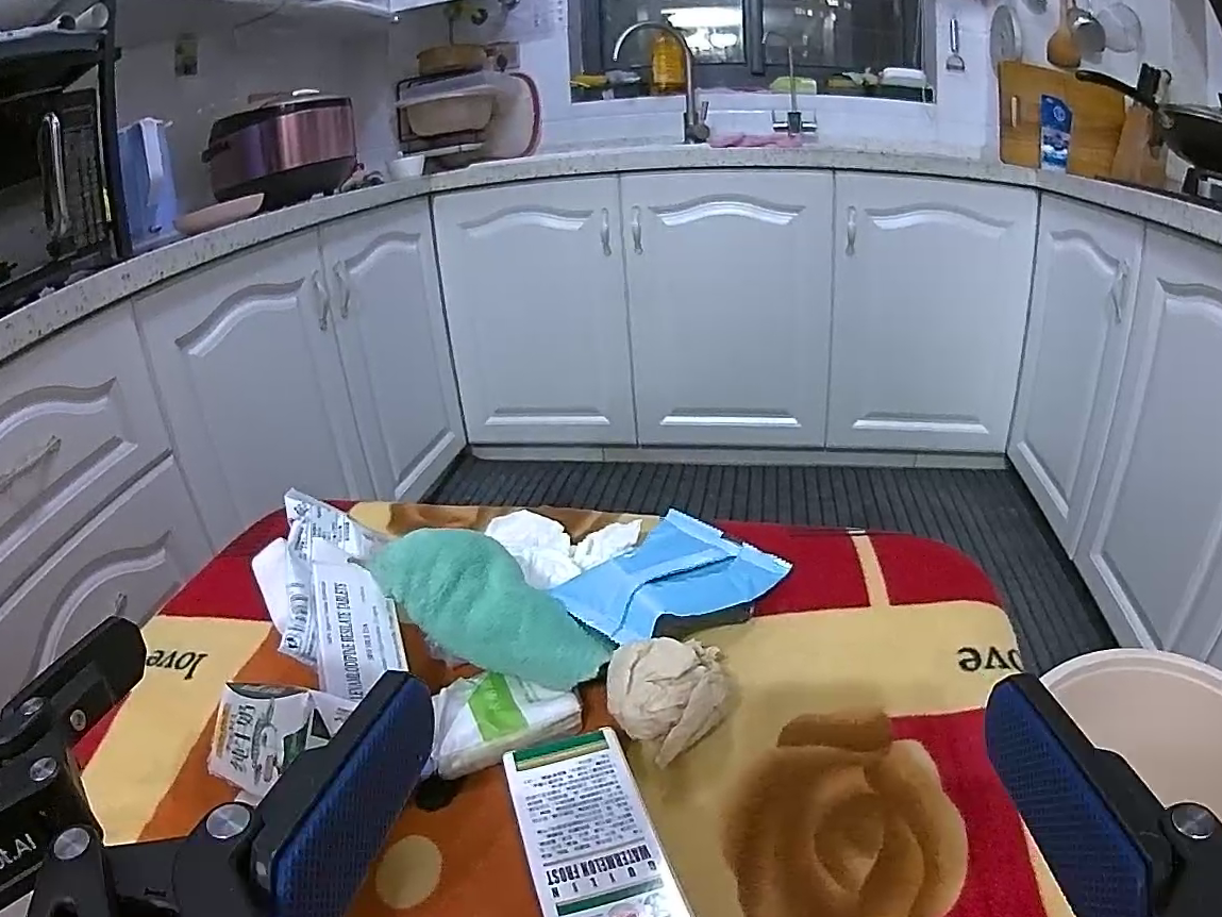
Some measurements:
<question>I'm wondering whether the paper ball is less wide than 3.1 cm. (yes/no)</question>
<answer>No</answer>
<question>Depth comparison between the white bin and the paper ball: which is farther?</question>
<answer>As for the white bin and the paper ball, the farther away is the white bin.</answer>
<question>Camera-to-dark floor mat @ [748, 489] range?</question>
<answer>The camera is separated from the dark floor mat by 152.0 cm.</answer>
